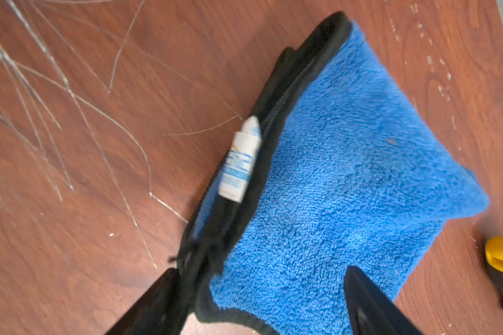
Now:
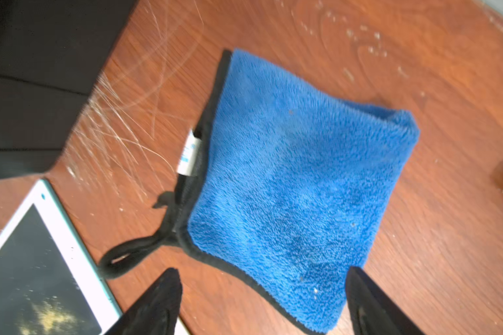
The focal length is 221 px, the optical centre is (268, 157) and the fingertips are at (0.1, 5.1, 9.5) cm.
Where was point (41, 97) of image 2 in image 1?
out of view
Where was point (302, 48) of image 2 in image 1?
[383, 51]
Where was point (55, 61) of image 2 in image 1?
out of view
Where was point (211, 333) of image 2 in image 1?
out of view
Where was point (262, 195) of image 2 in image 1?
[310, 228]
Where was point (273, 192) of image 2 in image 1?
[325, 227]
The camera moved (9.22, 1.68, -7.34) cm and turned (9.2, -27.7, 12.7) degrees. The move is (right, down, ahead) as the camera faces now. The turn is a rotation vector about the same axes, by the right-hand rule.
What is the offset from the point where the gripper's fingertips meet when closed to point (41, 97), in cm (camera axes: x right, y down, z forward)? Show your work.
Match in image 1: out of view, so can't triangulate
Depth: about 19.0 cm
Right of the camera: about -19.5 cm
Down from the camera: about -4.8 cm
Offset = (right, down, depth) - fingertips = (-19.5, -4.8, 19.0) - (0.1, 5.1, 9.5) = (-19.6, -9.9, 9.5) cm
Would the fingertips close on that exact spot? no
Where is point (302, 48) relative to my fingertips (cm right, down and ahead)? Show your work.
Match in image 1: (383, 51)
Lens distortion: small
Corrected for the turn = (383, 51) rotated by (-9.2, 27.7, -12.7) degrees = (519, 11)
Parallax in x = 519 - 302 = 217 px
Pixels from centre = 519 - 268 = 251 px
Depth = (focal length * move right - pixels from centre * move ahead) / parallax = (221 * 9.22 - 251 * (-7.34)) / 217 = (2037.62 - (-1842.34)) / 217 = 3879.96 / 217 = 17.9 cm
Right of the camera: about 2.8 cm
Down from the camera: about -8.2 cm
Offset = (right, down, depth) - fingertips = (2.8, -8.2, 17.9) - (0.1, 5.1, 9.5) = (2.7, -13.3, 8.4) cm
Would the fingertips close on that exact spot? no
